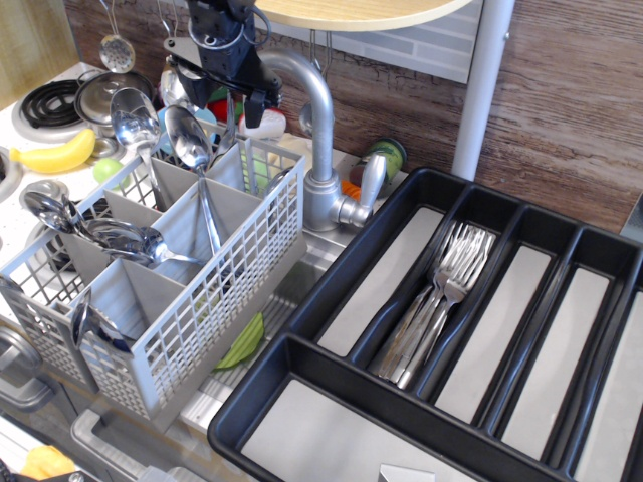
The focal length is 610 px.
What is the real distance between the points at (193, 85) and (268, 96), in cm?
7.0
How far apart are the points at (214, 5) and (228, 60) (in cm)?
5.4
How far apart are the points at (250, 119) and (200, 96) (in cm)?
5.6
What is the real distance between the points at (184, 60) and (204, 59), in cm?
3.7
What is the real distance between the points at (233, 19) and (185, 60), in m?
0.08
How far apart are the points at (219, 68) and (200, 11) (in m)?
0.06
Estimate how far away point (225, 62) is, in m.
0.47
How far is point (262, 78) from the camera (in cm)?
49.8
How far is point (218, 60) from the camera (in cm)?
47.7
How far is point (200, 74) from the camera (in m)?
0.52
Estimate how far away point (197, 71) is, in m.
0.52
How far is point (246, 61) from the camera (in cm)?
50.2
